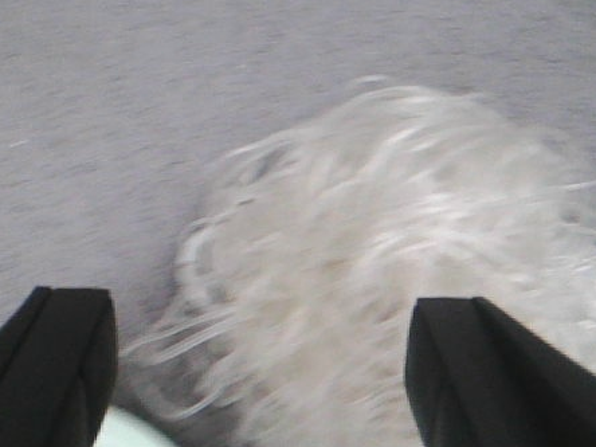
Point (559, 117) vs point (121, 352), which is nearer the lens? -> point (121, 352)
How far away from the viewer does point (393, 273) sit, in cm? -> approximately 27.9 cm
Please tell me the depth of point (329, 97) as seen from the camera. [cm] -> approximately 35.8 cm
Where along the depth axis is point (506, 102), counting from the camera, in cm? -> approximately 36.4 cm
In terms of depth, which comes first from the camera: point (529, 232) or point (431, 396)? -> point (431, 396)
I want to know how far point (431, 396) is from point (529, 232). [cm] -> approximately 21.2 cm
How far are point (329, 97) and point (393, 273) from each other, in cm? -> approximately 12.2 cm
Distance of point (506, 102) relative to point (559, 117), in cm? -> approximately 2.9 cm
